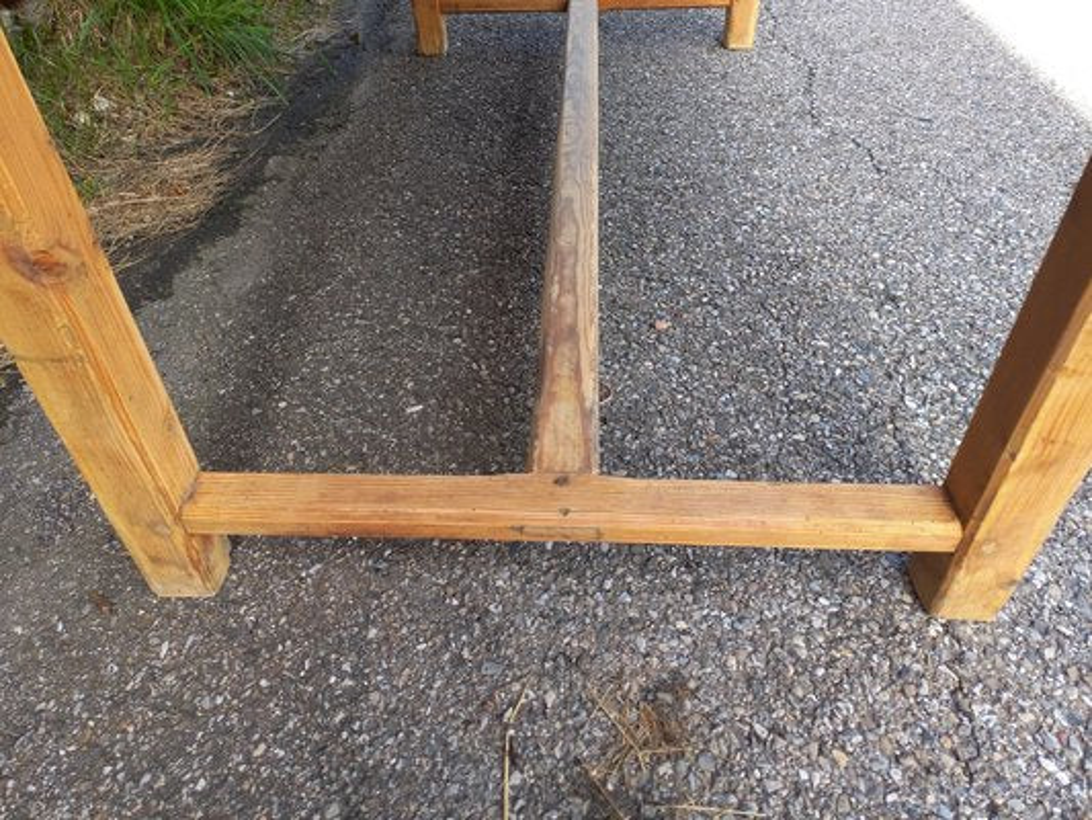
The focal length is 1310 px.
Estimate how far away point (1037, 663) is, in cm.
109.7
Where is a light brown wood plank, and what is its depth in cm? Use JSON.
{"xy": [576, 511], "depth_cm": 106.7}
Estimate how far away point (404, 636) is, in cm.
113.5
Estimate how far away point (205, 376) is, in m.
1.427
